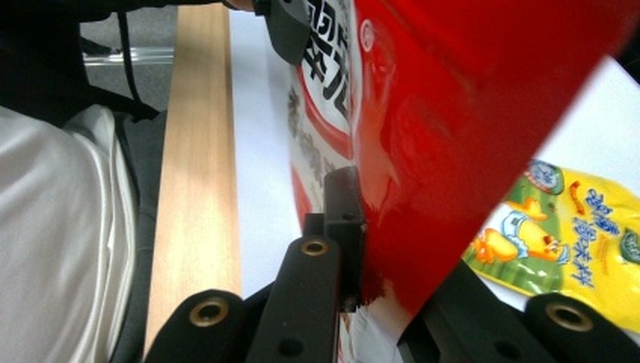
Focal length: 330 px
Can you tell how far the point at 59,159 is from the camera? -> 274mm or so.
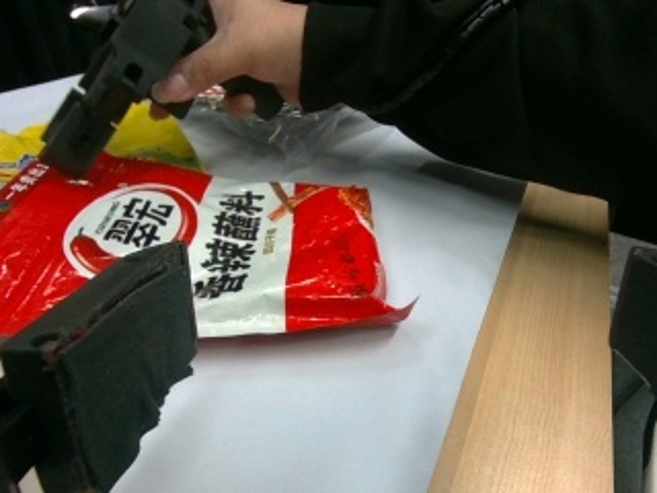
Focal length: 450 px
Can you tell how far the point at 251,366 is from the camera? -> 206mm or so.
